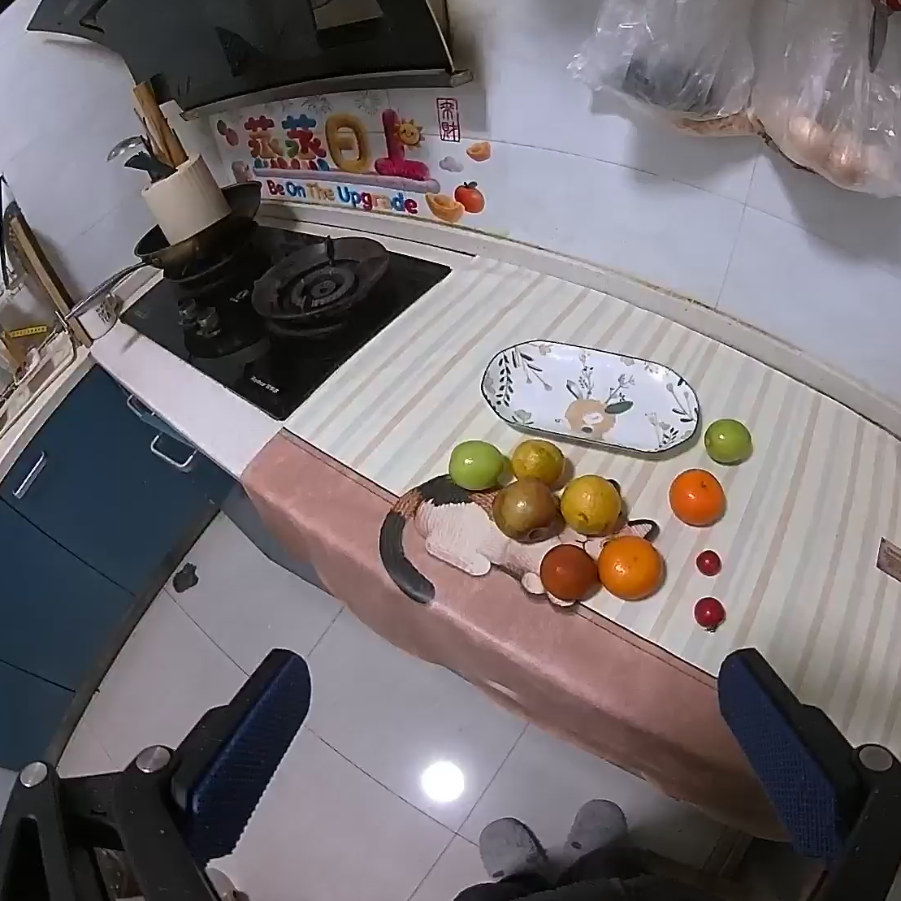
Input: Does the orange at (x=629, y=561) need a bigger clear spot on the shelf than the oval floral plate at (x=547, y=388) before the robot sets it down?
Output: no
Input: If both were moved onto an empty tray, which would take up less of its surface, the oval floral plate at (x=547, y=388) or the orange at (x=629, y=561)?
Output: the orange
